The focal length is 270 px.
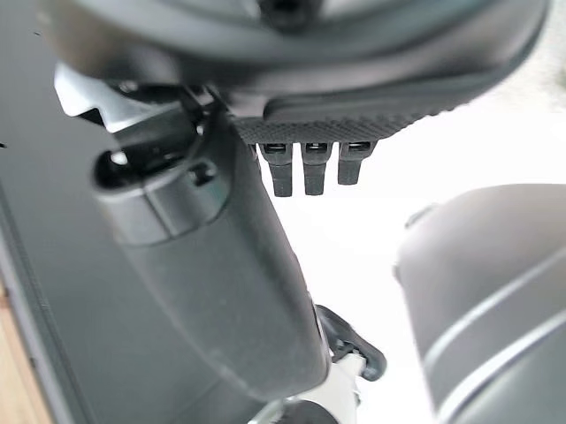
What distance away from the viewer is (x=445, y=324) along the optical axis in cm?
11.6

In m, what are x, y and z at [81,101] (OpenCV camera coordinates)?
(-0.042, -0.025, 0.055)

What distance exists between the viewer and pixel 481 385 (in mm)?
92

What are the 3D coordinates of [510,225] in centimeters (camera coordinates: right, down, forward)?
(11.5, 0.3, 13.1)

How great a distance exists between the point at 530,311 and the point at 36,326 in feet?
1.491

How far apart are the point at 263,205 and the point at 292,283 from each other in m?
0.025

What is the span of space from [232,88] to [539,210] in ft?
0.515

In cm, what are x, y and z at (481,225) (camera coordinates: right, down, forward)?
(11.0, 0.3, 14.5)

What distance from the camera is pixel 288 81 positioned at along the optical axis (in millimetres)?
53

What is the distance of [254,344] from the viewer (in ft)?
0.244

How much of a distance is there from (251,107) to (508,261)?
0.128 metres

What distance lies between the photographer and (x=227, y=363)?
7.5cm

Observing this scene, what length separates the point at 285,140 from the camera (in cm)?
8.9

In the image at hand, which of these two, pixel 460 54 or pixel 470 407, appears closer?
pixel 460 54

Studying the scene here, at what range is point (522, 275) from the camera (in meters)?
0.107

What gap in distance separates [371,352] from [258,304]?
22.41 inches

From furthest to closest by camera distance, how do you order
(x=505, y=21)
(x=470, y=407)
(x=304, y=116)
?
1. (x=470, y=407)
2. (x=304, y=116)
3. (x=505, y=21)

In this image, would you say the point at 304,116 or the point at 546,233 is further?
the point at 546,233

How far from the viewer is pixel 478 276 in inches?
4.74

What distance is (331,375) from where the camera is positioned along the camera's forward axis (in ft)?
1.416

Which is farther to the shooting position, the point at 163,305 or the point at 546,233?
the point at 546,233

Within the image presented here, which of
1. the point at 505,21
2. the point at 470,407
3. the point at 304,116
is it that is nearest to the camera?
the point at 505,21
